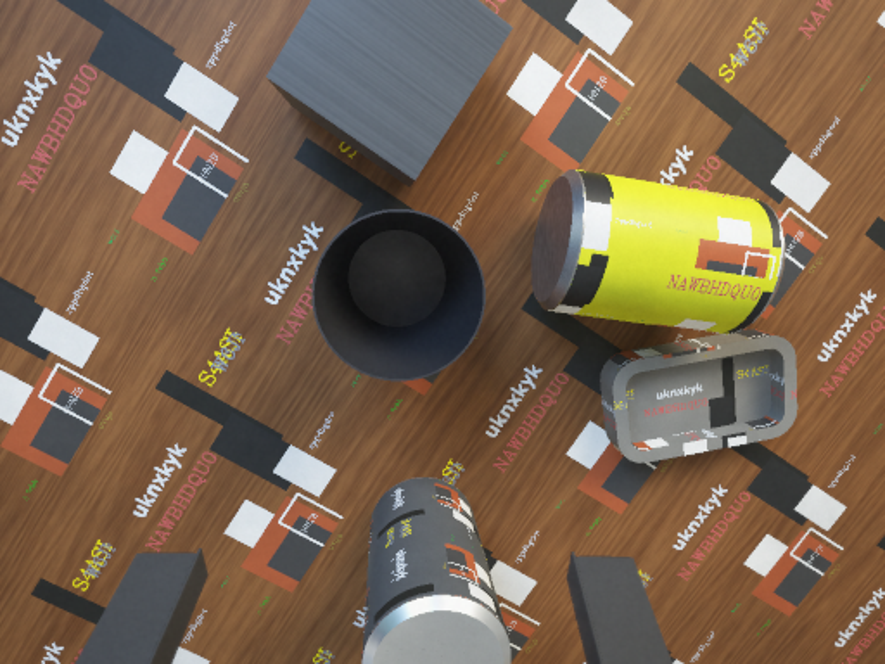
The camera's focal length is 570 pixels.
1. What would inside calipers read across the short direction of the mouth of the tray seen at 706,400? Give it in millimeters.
50
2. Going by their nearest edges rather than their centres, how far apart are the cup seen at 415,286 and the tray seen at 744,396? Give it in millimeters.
108
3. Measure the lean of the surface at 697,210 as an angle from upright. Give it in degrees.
47
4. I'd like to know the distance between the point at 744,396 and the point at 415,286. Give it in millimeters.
220
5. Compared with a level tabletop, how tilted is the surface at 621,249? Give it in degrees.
1
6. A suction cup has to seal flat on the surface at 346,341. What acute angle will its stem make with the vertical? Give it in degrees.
83
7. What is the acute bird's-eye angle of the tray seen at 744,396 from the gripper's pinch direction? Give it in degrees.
10
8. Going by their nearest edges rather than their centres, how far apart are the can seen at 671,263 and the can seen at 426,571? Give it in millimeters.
124
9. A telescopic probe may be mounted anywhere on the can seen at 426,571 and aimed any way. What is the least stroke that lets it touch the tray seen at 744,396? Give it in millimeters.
98
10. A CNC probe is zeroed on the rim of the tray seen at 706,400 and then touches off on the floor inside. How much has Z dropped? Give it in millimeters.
13
